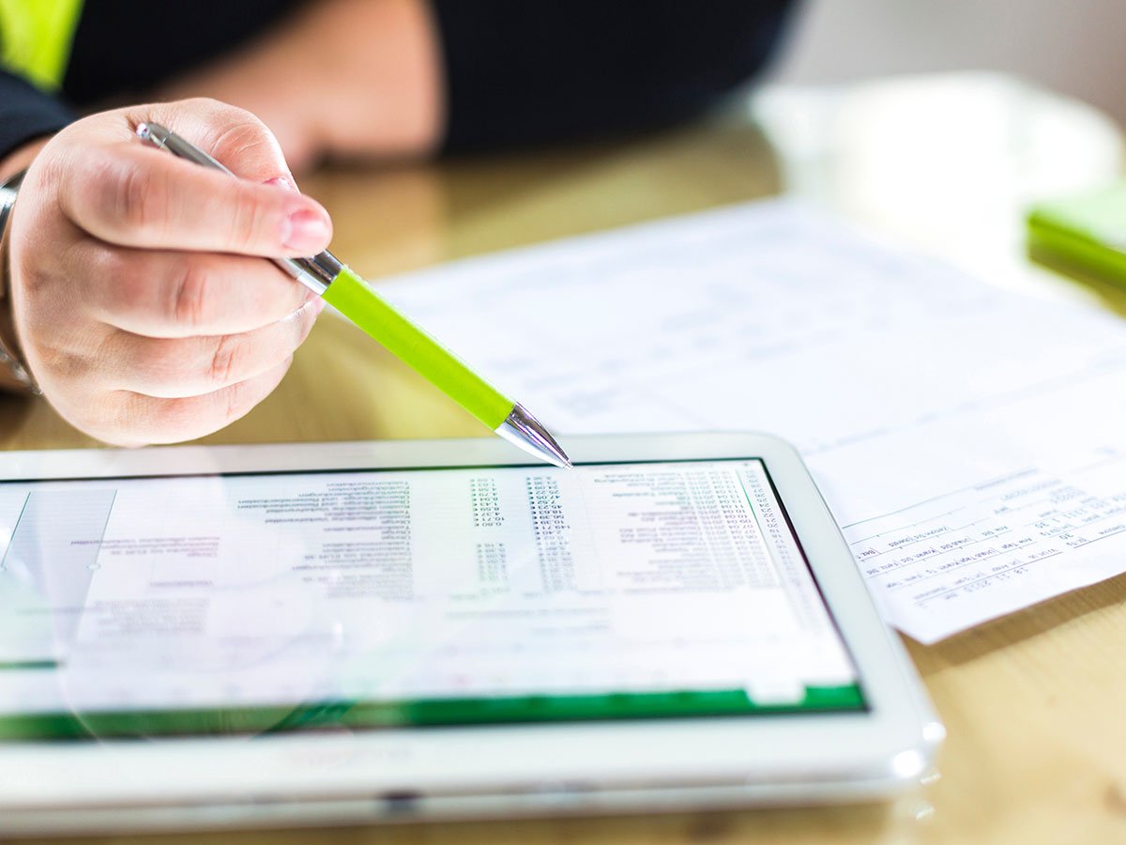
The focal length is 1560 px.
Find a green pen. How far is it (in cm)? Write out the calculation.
Location: (393, 329)
Edge pixels: (140, 126), (569, 464)
Span in the image = √((569 − 140)² + (464 − 126)²) = 546 px
Real span ≈ 13.0 cm
Distance from the camera = focal length × real span ÷ span in the image = 1560 × 13.0 ÷ 546 = 37.1 cm
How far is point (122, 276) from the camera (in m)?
0.345
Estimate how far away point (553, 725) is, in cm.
29.8
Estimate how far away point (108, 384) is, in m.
0.368
